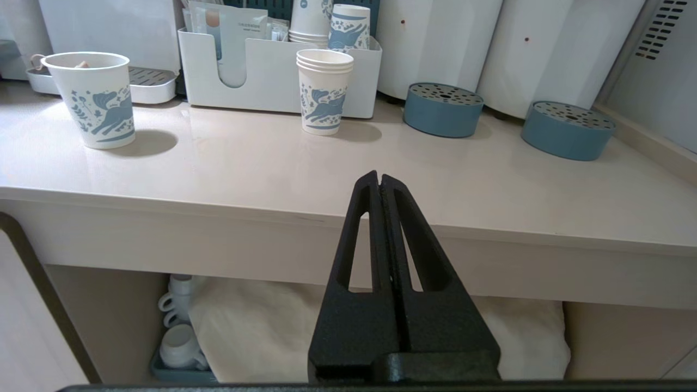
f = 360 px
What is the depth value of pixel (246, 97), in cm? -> The depth is 52.3 cm.
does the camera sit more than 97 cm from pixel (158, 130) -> no
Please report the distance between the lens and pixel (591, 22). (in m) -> Roughly 0.523 m.
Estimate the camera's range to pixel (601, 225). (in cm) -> Roughly 38.0 cm from the viewpoint.
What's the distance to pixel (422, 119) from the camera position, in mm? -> Pixel (422, 119) sits about 541 mm away.
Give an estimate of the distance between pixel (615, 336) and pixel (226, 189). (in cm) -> Looks like 65.9 cm.
